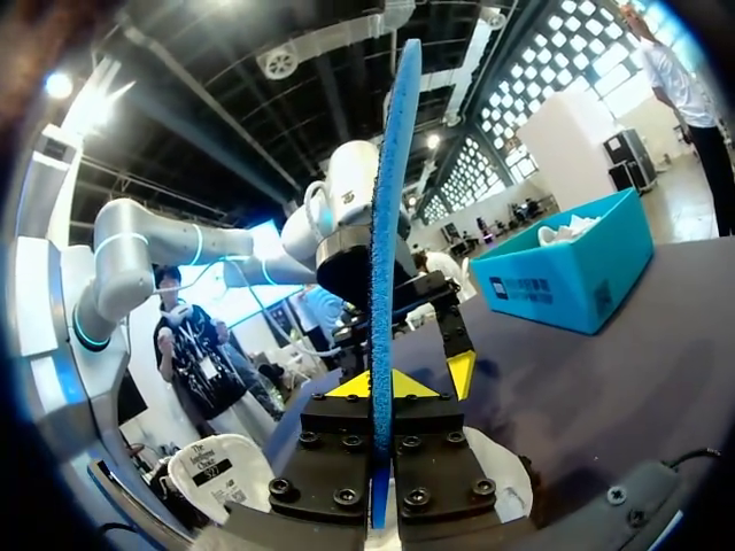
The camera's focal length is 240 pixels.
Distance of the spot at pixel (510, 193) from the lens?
6.37m.
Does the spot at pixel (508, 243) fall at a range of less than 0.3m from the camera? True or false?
False.
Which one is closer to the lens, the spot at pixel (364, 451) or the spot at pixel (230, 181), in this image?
The spot at pixel (364, 451).
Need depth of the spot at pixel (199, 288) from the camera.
1.51m.
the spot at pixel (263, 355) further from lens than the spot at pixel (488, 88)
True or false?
False.
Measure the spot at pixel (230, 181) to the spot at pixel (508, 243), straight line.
6.13m.
